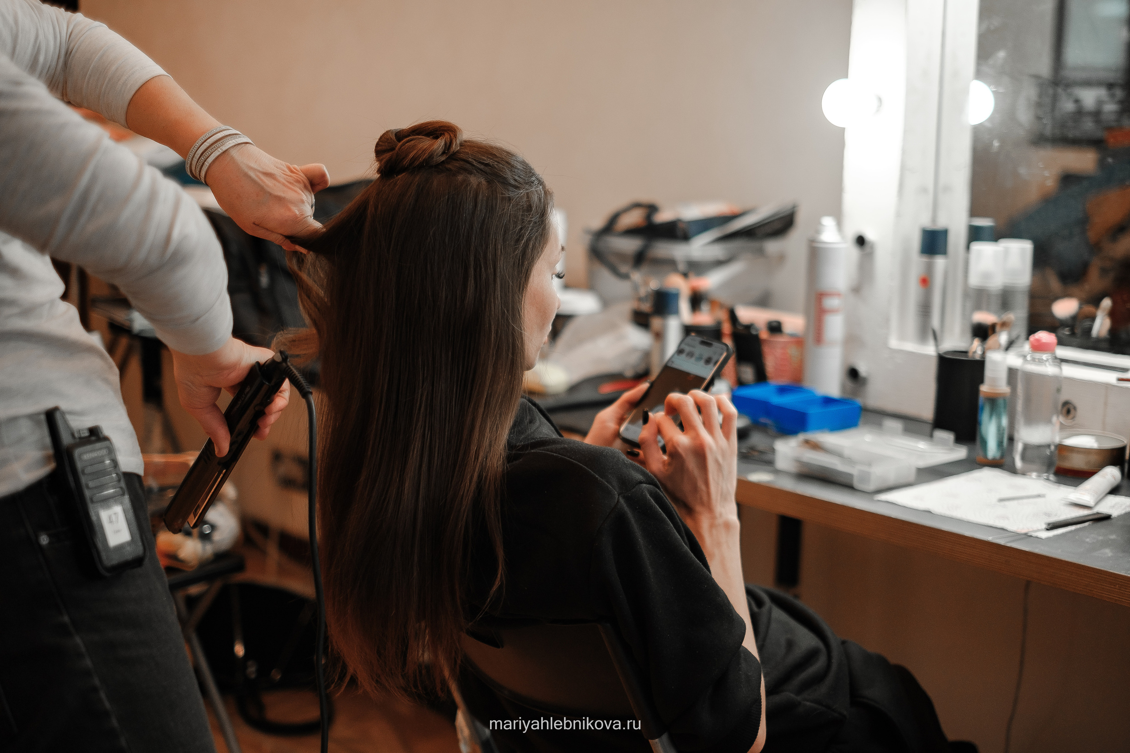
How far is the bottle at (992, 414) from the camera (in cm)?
205.1
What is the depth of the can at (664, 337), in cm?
239.0
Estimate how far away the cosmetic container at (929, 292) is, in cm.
230.9
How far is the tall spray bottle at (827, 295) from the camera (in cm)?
237.2
